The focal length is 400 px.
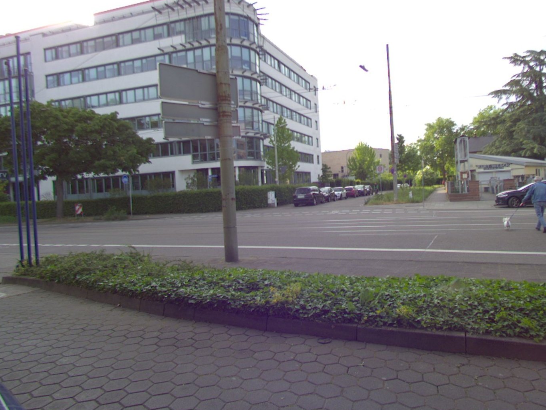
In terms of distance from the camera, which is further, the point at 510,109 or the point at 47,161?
the point at 510,109

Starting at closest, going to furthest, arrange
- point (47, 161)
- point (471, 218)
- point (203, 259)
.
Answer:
point (203, 259)
point (471, 218)
point (47, 161)

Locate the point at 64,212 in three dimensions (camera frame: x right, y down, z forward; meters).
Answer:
(-19.25, 0.60, 39.15)

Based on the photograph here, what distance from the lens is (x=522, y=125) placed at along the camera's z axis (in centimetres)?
6452

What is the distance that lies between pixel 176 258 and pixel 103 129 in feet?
78.4

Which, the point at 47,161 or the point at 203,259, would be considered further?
the point at 47,161

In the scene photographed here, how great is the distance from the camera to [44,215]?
4040 centimetres

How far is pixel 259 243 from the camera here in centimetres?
1340

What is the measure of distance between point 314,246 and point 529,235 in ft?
20.2

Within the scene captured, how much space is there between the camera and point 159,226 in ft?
79.0

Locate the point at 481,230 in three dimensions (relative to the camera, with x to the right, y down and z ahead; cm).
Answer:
(687, 81, 1262)

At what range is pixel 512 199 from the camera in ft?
72.1

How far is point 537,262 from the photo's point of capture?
7.68 m

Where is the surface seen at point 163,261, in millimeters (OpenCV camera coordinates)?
(-2825, 1405, 10737)

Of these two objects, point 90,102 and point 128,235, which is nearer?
point 128,235

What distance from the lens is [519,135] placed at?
64.7 metres

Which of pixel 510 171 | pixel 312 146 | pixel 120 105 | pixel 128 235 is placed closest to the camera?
pixel 128 235

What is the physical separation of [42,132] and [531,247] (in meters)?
36.5

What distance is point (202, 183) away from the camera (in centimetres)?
3902

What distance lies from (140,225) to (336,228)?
47.6 ft

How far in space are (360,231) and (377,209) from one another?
13.4 metres

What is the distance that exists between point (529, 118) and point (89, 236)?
241 feet

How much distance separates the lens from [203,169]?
42325mm
